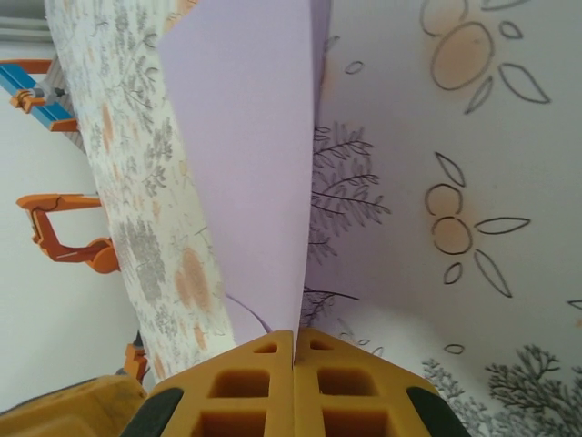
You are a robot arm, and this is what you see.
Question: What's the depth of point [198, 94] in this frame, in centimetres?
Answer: Maybe 16.4 cm.

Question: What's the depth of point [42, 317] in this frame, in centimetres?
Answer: Maybe 55.4 cm.

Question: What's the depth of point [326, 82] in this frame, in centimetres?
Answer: Maybe 10.0 cm.

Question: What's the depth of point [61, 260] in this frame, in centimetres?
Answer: Maybe 57.6 cm.

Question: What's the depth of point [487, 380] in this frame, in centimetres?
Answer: Maybe 8.1 cm.

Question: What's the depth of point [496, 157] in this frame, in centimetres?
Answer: Maybe 6.9 cm.

